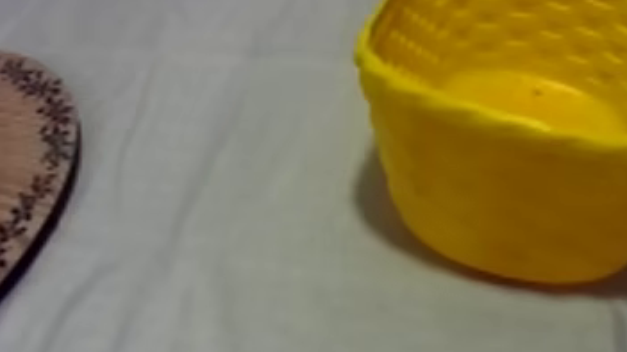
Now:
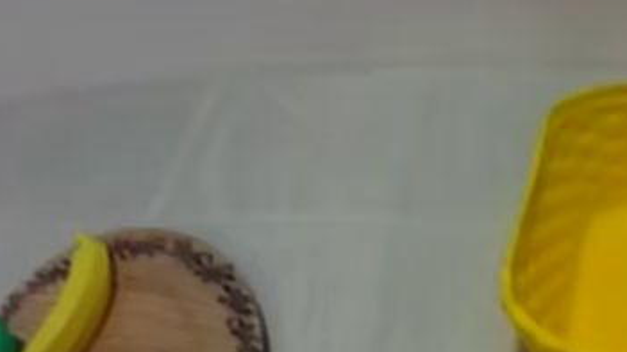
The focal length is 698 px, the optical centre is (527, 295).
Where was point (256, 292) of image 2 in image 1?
[79, 105]
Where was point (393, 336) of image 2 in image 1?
[220, 156]
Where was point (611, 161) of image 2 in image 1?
[483, 16]
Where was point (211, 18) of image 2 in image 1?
out of view
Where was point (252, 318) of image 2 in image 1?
[69, 126]
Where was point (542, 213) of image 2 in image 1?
[407, 24]
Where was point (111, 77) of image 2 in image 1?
out of view
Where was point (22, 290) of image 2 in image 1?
out of view
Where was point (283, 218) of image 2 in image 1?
[124, 52]
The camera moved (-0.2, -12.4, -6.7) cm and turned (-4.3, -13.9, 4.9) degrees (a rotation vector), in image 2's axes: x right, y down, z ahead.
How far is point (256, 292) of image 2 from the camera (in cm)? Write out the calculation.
Match in image 1: (79, 105)
Lens distortion: too large to triangulate
Depth ≈ 48.2 cm
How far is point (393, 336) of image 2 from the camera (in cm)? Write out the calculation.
Match in image 1: (220, 156)
Lens distortion: too large to triangulate
Depth ≈ 45.5 cm
